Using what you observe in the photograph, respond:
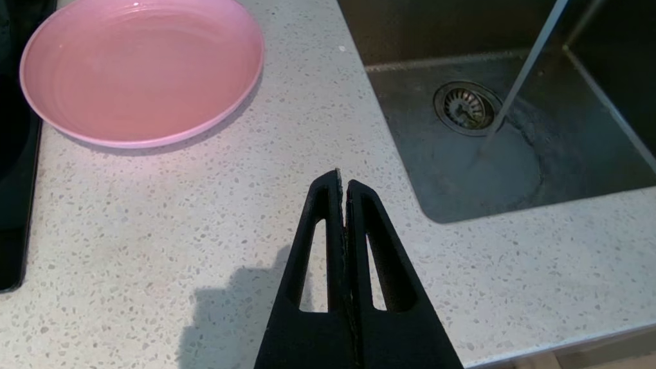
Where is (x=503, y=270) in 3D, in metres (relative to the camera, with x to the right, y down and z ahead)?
(0.120, 0.060, 0.293)

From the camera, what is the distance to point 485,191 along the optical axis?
595 mm

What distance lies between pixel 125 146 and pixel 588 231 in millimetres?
343

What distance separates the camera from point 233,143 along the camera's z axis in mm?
321

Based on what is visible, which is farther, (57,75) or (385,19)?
(385,19)

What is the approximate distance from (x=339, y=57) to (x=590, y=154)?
1.549 feet

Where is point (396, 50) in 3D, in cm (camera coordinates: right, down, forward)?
(10.9, -21.7, 69.8)

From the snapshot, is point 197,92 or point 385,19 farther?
point 385,19

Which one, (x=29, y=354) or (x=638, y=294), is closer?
(x=29, y=354)

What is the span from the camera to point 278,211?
29.5 centimetres

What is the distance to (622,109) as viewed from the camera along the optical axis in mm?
687

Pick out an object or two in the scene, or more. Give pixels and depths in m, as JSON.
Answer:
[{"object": "pink plate", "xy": [143, 60], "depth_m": 0.361}, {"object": "sink", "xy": [528, 116], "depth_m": 0.683}]

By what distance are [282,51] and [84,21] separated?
0.184m

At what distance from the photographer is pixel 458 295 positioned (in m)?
0.279

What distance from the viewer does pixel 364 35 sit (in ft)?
2.151

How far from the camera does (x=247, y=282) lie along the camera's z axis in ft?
0.870

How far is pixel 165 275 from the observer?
0.261 metres

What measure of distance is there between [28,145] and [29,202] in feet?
0.170
